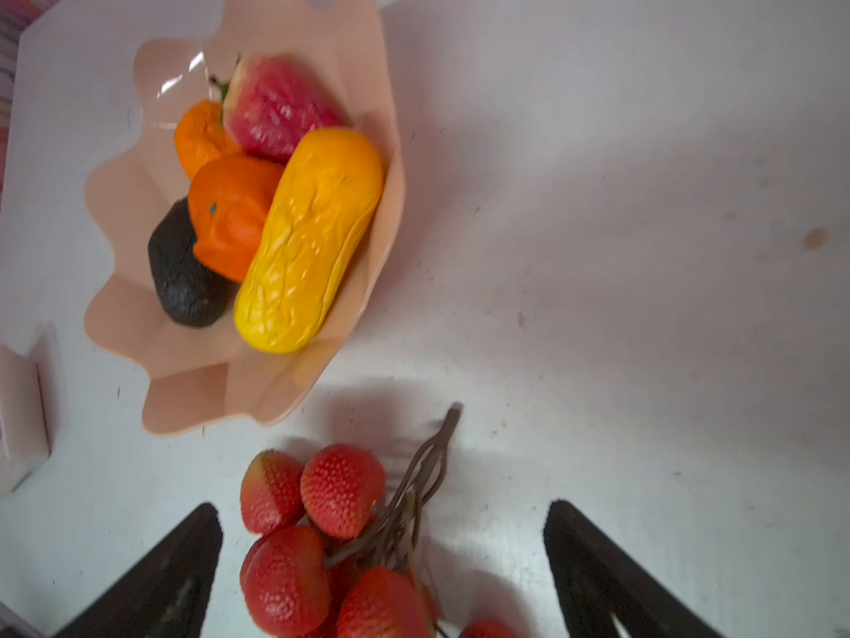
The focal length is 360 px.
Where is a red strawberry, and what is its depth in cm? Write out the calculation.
Pixel: (342, 475)
Edge pixels: (303, 470), (373, 505)
Apparent size = √((373 - 303)² + (505 - 470)²) = 78 px
True size ≈ 3.6 cm
Distance from the camera = focal length · true size / apparent size = 360 · 3.6 / 78 = 16.6 cm
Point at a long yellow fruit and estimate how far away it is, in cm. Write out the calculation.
Pixel: (332, 180)
Edge pixels: (263, 350), (354, 130)
Apparent size = √((354 - 263)² + (350 - 130)²) = 238 px
True size ≈ 11.3 cm
Distance from the camera = focal length · true size / apparent size = 360 · 11.3 / 238 = 17.1 cm
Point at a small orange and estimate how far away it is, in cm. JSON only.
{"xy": [233, 187], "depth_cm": 18.6}
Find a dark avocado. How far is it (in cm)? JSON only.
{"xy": [194, 291], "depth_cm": 22.6}
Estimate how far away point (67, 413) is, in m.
0.378
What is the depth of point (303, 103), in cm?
19.5
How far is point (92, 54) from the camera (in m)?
0.422
